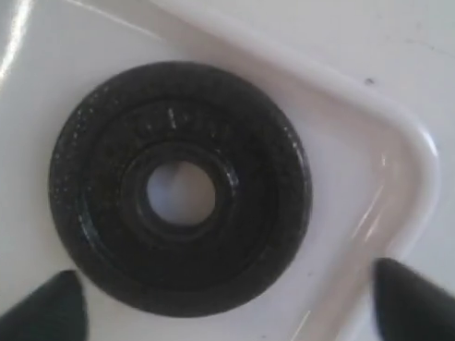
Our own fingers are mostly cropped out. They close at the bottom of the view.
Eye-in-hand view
Q1. Say the move that gets the fingers lined up with the plate at pixel (250, 139). Measure in cm. Round it. Number only. Positive means right and down.
A1. [1, -4]

Q2. How far does the arm still need to advance before the fingertips are even with the plate at pixel (250, 139) (cm)? Round it. Number only.
A2. 5

